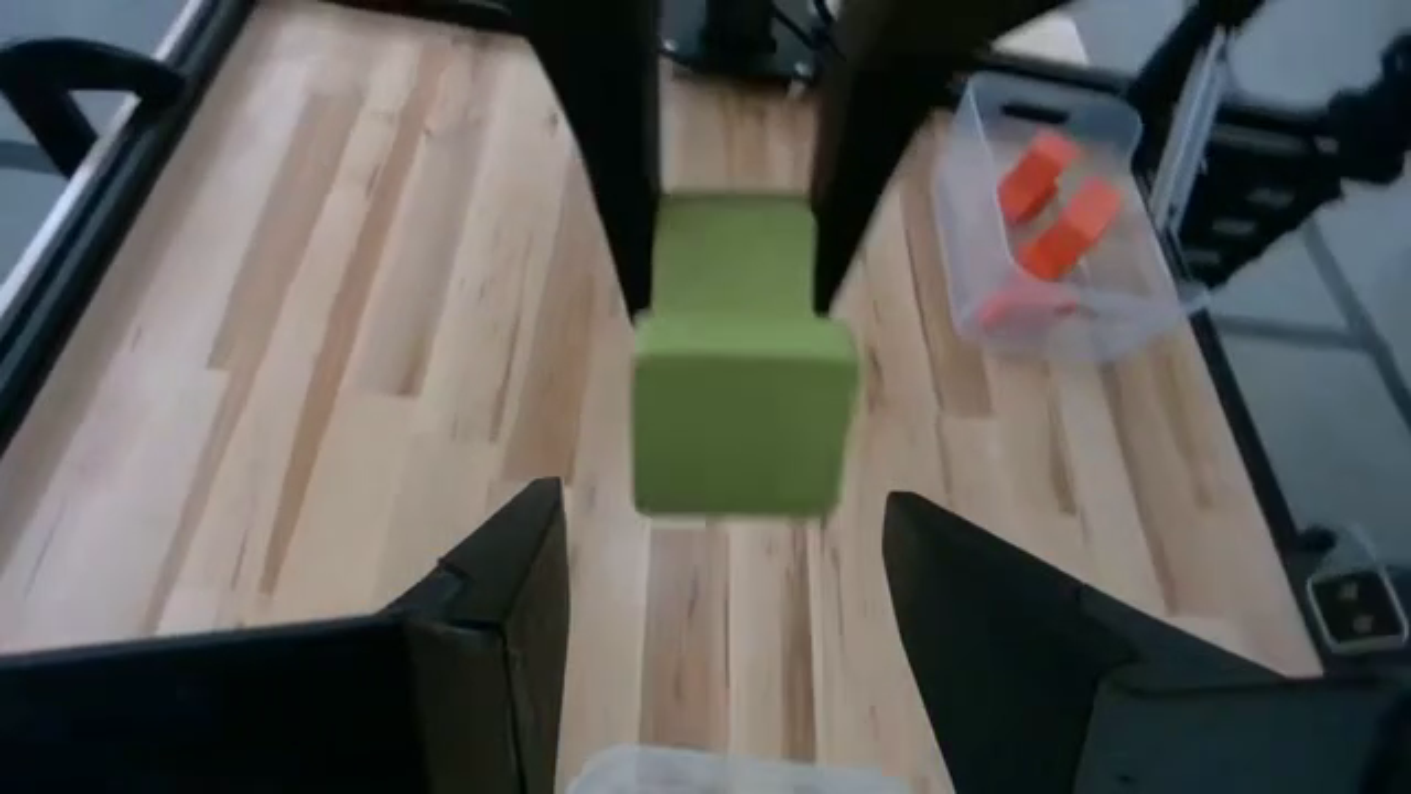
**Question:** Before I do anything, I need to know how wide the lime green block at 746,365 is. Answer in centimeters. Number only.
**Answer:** 2.8

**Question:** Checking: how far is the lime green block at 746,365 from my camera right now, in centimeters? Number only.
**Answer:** 9.0

